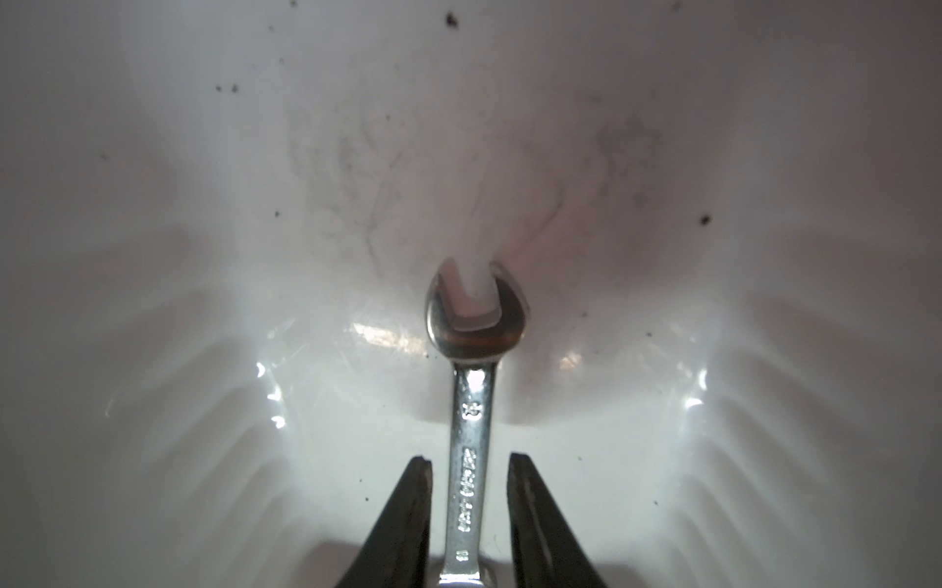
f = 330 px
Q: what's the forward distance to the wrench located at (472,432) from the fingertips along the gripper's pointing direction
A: 17 millimeters
